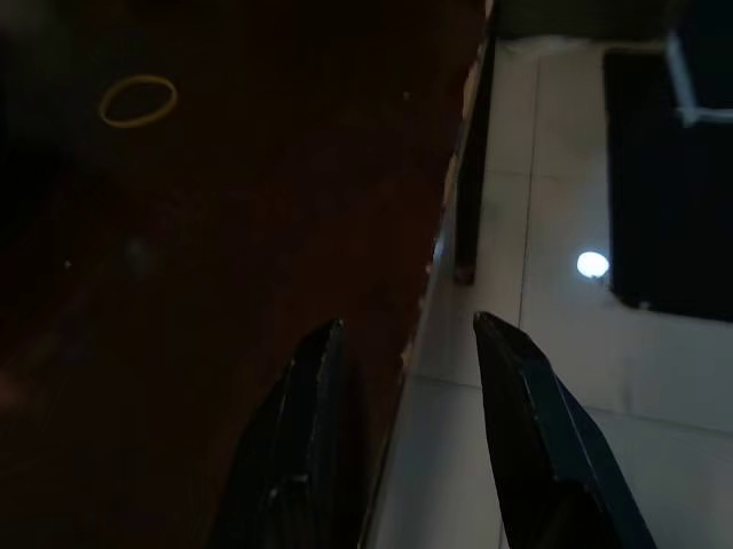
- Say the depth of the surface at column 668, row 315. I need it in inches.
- The camera is 34.0 inches from the surface at column 668, row 315.
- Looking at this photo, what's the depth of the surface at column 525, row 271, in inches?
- Roughly 36.7 inches from the viewpoint.
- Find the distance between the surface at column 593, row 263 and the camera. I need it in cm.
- About 92.3 centimetres from the camera.
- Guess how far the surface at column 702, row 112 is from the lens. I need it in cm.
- Roughly 107.9 centimetres.
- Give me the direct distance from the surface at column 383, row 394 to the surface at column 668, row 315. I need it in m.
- The distance is about 0.934 metres.
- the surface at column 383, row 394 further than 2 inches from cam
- yes
